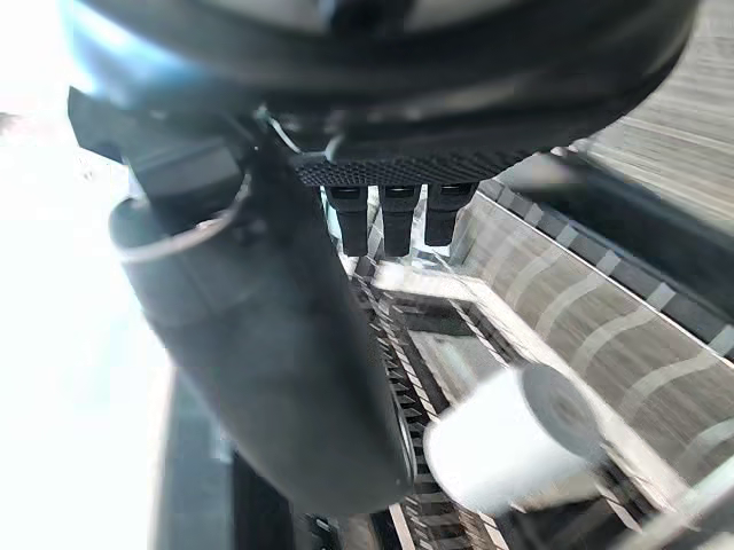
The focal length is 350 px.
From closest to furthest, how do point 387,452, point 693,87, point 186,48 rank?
1. point 186,48
2. point 387,452
3. point 693,87

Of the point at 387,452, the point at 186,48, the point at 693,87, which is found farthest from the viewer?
the point at 693,87

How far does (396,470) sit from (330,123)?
66 millimetres

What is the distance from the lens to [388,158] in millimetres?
66

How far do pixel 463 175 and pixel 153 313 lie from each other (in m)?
0.072

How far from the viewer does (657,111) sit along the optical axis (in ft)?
2.072

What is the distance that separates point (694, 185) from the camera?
1.875 feet

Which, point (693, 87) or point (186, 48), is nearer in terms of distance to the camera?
point (186, 48)

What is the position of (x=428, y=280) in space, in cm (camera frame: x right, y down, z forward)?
(12.8, 0.2, 78.0)

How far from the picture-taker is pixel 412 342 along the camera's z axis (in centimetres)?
57.3

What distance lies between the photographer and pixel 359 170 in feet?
0.268

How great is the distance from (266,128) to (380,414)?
53 mm

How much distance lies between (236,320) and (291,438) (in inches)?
0.95

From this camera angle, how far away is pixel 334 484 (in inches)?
2.56

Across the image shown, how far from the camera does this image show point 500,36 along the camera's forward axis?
43 mm

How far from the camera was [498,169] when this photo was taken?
78mm

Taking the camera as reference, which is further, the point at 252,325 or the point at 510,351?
the point at 510,351

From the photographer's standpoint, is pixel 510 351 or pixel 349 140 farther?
pixel 510 351

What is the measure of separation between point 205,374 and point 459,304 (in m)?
0.720

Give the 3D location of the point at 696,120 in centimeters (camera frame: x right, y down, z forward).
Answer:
(55.4, -27.0, 57.5)

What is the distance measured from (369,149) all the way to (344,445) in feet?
0.175

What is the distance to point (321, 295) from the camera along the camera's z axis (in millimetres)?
56

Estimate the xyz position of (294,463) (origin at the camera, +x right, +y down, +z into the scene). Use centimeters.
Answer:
(-1.4, 3.3, 6.2)
